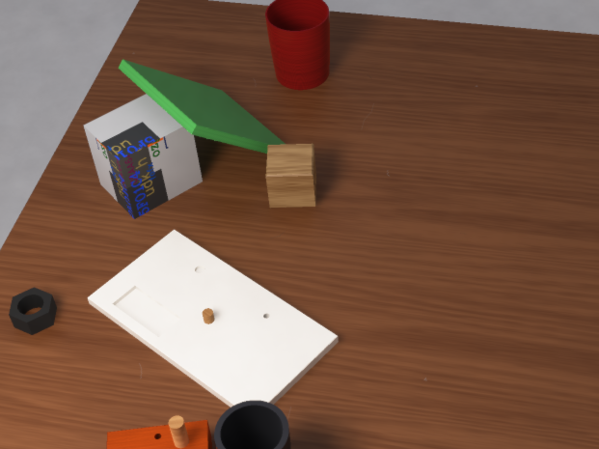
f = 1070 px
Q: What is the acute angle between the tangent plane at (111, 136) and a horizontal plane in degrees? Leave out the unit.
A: 0
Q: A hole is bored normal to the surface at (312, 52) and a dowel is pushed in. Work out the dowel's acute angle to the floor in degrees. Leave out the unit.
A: 3
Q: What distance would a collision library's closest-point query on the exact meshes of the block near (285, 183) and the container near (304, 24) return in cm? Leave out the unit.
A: 12
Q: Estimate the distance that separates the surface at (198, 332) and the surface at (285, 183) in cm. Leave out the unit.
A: 16
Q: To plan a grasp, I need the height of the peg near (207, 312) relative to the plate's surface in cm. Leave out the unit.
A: 1
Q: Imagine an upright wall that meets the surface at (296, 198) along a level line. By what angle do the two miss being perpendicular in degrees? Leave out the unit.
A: 90
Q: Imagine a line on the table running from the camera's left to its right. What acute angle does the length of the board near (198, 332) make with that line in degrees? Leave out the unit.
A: 42
